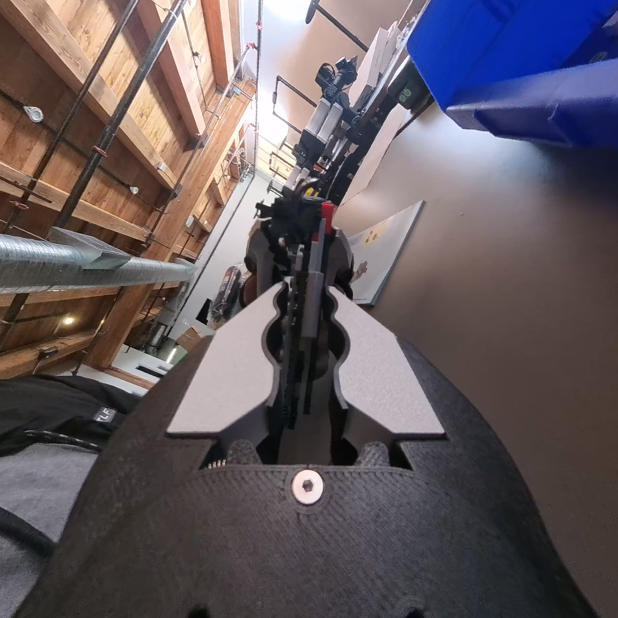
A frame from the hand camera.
Measured from the camera, the farther of the slim lego assembly @ (x=302, y=301) and the surface at (x=89, y=118) is the surface at (x=89, y=118).
The estimated distance from the surface at (x=391, y=34) to the slim lego assembly @ (x=302, y=301) is one hundred eighty centimetres.
Of the surface at (x=391, y=34) and the surface at (x=94, y=231), the shallower in depth is the surface at (x=391, y=34).
